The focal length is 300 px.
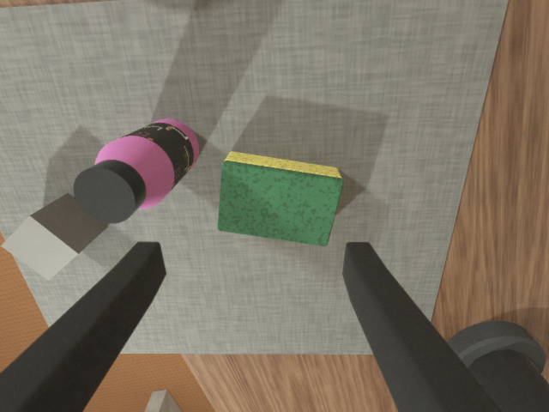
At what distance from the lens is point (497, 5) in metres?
0.19

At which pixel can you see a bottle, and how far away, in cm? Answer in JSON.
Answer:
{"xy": [136, 171], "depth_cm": 15.5}

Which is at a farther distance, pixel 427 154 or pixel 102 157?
pixel 427 154

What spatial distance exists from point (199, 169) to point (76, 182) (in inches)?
4.08

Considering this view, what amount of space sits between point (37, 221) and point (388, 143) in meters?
0.26

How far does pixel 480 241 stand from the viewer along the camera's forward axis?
26.0cm

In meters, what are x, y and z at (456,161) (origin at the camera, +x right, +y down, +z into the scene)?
(0.139, -0.034, 0.230)

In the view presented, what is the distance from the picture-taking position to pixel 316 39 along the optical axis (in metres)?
0.20

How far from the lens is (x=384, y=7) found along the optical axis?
189 millimetres

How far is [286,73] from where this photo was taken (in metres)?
0.21

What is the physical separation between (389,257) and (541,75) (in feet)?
0.55

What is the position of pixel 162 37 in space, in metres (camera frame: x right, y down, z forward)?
(-0.075, -0.113, 0.201)

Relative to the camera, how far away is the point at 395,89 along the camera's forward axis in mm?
210

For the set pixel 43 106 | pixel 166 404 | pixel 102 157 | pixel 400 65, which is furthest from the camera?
pixel 166 404

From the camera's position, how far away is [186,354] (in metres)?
0.34

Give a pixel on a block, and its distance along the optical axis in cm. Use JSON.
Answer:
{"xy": [53, 236], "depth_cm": 22.3}

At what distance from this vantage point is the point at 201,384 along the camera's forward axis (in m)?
0.36

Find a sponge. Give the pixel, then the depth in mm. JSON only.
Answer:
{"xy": [278, 198], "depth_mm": 216}

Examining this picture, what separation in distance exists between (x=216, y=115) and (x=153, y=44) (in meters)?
0.06

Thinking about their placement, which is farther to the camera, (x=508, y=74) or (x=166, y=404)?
(x=166, y=404)
